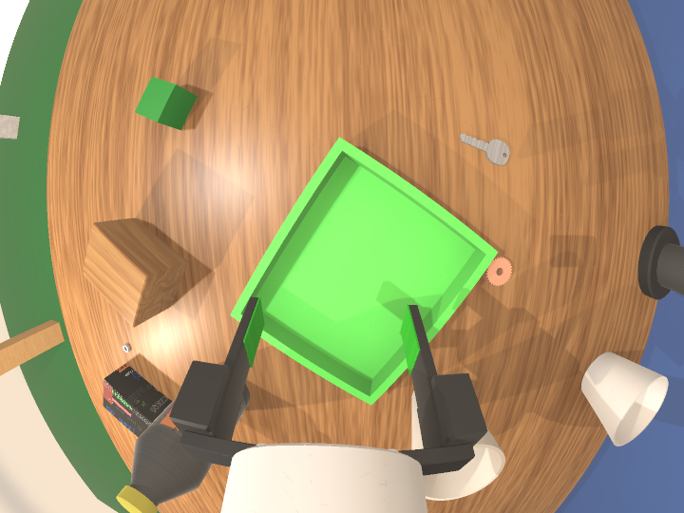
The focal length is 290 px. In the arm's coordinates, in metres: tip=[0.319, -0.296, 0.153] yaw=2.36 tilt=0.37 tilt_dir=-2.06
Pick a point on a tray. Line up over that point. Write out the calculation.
Tray: pixel (361, 272)
Going straight down, the gripper lands at: (348, 270)
Error right in the image ≈ 0.011 m
Error up in the image ≈ -0.001 m
Image right, in the arm's axes = (cos(yaw), sin(yaw)) = (cos(2.36), sin(2.36)) = (-0.710, 0.704)
Image up, in the arm's axes = (-sin(yaw), cos(yaw)) = (-0.704, -0.710)
Move = error right × image right + error up × image up = 0.011 × (-0.710, 0.704) + (-0.001) × (-0.704, -0.710) = (-0.007, 0.008) m
Goal = tip + move = (0.319, -0.296) + (-0.007, 0.008) = (0.312, -0.288) m
Length of the move = √((-0.007)² + 0.008²) = 0.011 m
Lined up before the move (within 0.02 m)? 0.011 < 0.02, so yes
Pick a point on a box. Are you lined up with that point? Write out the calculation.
Box: pixel (132, 399)
Going straight down, the gripper lands at: (348, 270)
Error right in the image ≈ -0.249 m
Error up in the image ≈ -0.178 m
Image right, in the arm's axes = (cos(yaw), sin(yaw)) = (cos(2.36), sin(2.36)) = (-0.710, 0.704)
Image up, in the arm's axes = (-sin(yaw), cos(yaw)) = (-0.704, -0.710)
Move = error right × image right + error up × image up = -0.249 × (-0.710, 0.704) + (-0.178) × (-0.704, -0.710) = (0.302, -0.049) m
Goal = tip + move = (0.319, -0.296) + (0.302, -0.049) = (0.621, -0.345) m
Length of the move = √(0.302² + (-0.049)²) = 0.306 m
Lined up (within 0.02 m)? 0.306 ≥ 0.02, so no
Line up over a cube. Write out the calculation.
Cube: pixel (165, 103)
Going straight down, the gripper lands at: (348, 270)
Error right in the image ≈ -0.164 m
Error up in the image ≈ 0.142 m
Image right, in the arm's axes = (cos(yaw), sin(yaw)) = (cos(2.36), sin(2.36)) = (-0.710, 0.704)
Image up, in the arm's axes = (-sin(yaw), cos(yaw)) = (-0.704, -0.710)
Move = error right × image right + error up × image up = -0.164 × (-0.710, 0.704) + 0.142 × (-0.704, -0.710) = (0.016, -0.216) m
Goal = tip + move = (0.319, -0.296) + (0.016, -0.216) = (0.335, -0.512) m
Length of the move = √(0.016² + (-0.216)²) = 0.217 m
Lined up before the move (within 0.02 m)? 0.217 ≥ 0.02, so no
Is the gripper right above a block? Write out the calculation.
Block: pixel (132, 269)
Going straight down, the gripper lands at: (348, 270)
Error right in the image ≈ -0.174 m
Error up in the image ≈ -0.001 m
Image right, in the arm's axes = (cos(yaw), sin(yaw)) = (cos(2.36), sin(2.36)) = (-0.710, 0.704)
Image up, in the arm's axes = (-sin(yaw), cos(yaw)) = (-0.704, -0.710)
Move = error right × image right + error up × image up = -0.174 × (-0.710, 0.704) + (-0.001) × (-0.704, -0.710) = (0.124, -0.122) m
Goal = tip + move = (0.319, -0.296) + (0.124, -0.122) = (0.443, -0.418) m
Length of the move = √(0.124² + (-0.122)²) = 0.174 m
Lined up (within 0.02 m)? 0.174 ≥ 0.02, so no
